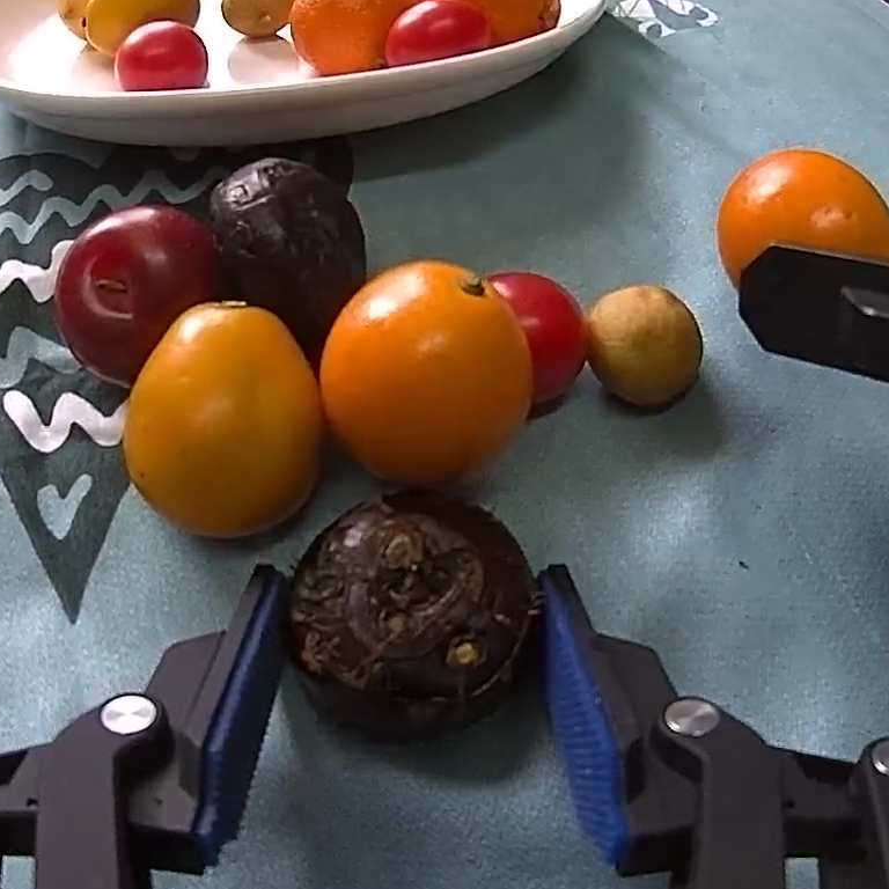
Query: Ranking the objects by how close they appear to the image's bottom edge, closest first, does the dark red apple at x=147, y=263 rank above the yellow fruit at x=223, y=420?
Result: no
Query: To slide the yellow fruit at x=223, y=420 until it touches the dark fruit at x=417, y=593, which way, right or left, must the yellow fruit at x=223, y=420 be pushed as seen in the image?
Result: right
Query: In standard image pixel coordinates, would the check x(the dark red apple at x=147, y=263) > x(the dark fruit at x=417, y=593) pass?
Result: no
